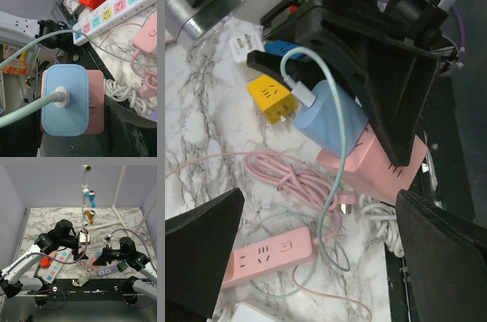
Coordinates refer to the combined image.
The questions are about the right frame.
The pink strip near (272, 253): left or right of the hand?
Left

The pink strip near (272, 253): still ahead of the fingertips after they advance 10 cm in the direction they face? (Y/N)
N

